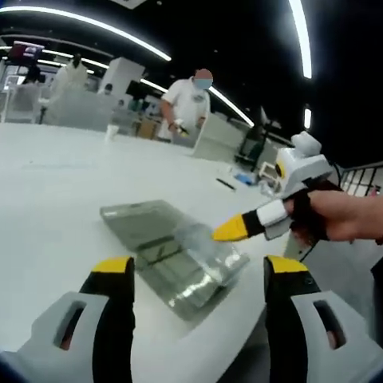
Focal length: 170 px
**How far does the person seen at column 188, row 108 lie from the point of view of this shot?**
63.7 inches

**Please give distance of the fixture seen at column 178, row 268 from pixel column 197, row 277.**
1.4 inches

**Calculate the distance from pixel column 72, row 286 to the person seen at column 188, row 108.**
69.5 inches

